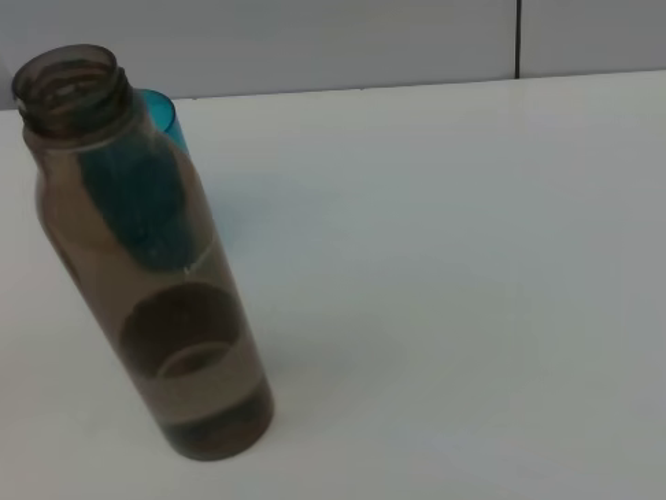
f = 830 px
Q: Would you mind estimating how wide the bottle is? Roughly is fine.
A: The true width of the bottle is 6cm.
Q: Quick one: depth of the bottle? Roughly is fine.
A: The distance from the camera to the bottle is 31cm.
